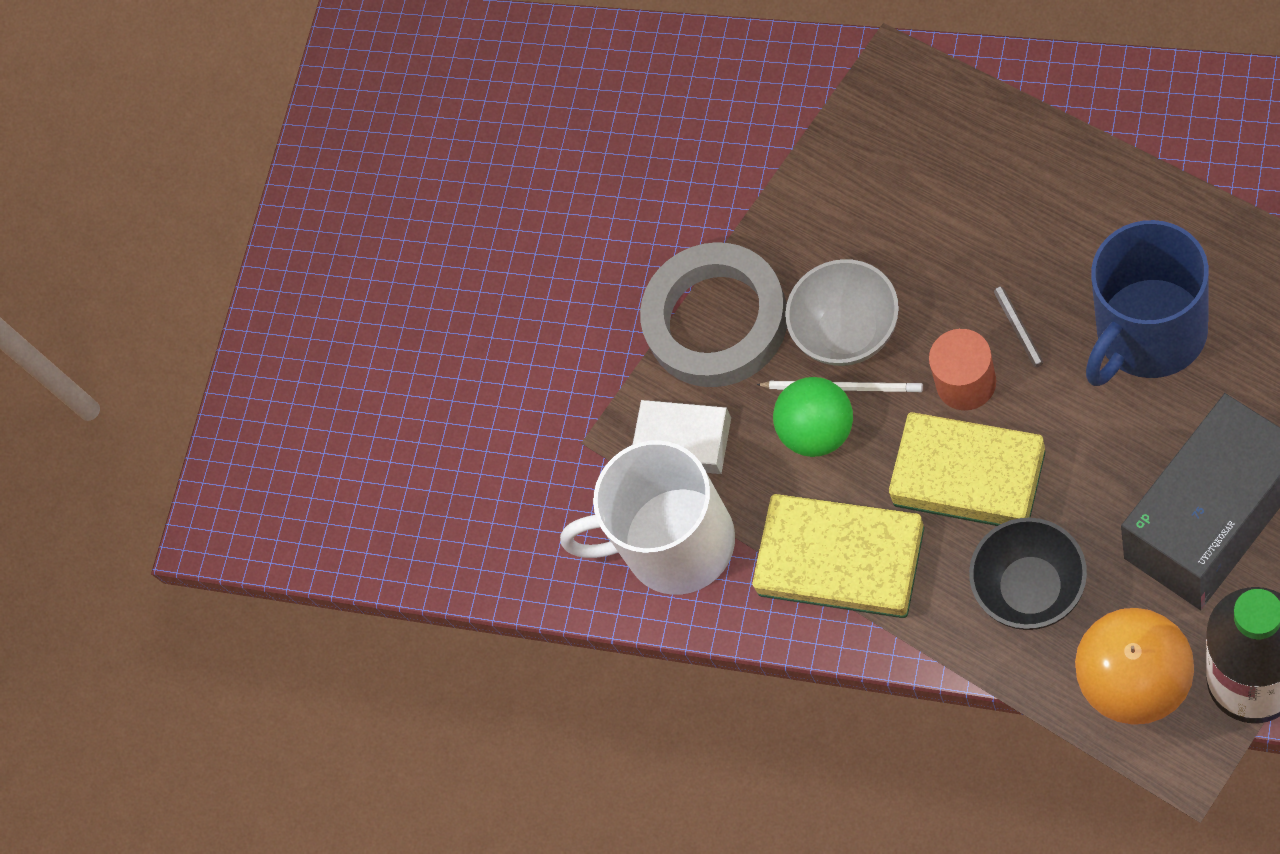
Guess how far the ball at pixel 813,416 is from the lens. Answer in centimetres. Just the number. Answer: 173
Is the separation between the box at pixel 687,429 and the camera under 100 cm? Write 1 for yes and 0 for no. Answer: 0
Between the sponge at pixel 966,470 and point 907,706, which is further from where the shot was taken? Answer: point 907,706
Which has more distance from the camera: point 339,716 or point 628,310? Answer: point 339,716
Does point 233,720 sit beyond the 500 cm mark from the camera? Write 1 for yes and 0 for no. Answer: 0
How far is point 1178,357 from where the picture was taken in centimetres? Just the number. Answer: 172
Need depth of point 871,327 from the camera. Answer in centimetres. Just the number. Answer: 180
depth of point 860,698
Answer in centimetres. Just the number. Answer: 259
